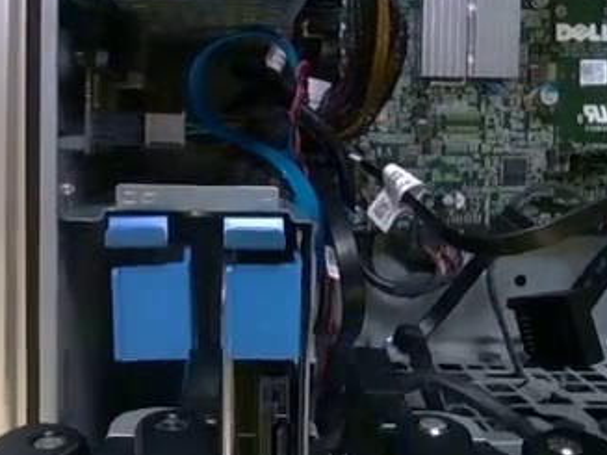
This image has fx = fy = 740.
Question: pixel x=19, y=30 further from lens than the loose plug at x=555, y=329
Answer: Yes

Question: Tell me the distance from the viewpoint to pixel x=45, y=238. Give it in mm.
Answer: About 180 millimeters

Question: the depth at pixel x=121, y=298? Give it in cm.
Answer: About 19.7 centimeters

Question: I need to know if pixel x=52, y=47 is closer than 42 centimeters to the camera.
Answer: Yes

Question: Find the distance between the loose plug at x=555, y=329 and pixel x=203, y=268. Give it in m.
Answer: About 0.097 meters

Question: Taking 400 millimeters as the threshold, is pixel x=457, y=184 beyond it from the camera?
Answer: No

